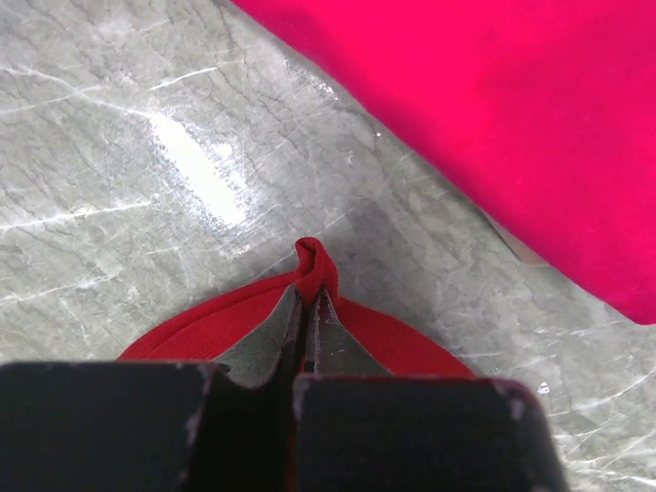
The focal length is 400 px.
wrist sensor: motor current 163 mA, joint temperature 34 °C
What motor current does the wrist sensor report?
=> 163 mA
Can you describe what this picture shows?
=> Two dark gripper fingers pinch a fold of red cloth over a glossy grey stone-like surface with pale veins, while a smooth bright pink piece of fabric fills the upper right corner.
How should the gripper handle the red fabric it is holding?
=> Keep a firm but gentle pinch and lift it slowly so the cloth doesn't slip or snag.
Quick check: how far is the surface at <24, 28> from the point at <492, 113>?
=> Around 7.6 inches.
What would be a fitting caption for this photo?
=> A dark gripper pinches a piece of red fabric above a shiny grey marbled surface, with bright pink cloth nearby.
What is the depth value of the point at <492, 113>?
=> Around 4.9 inches.
